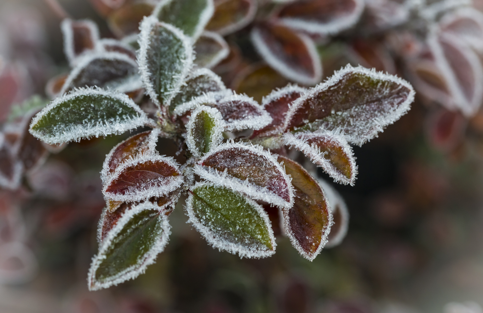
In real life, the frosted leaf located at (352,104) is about 0.022 m long.
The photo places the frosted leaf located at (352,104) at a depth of 0.088 m.
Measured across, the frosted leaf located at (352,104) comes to 0.013 m.
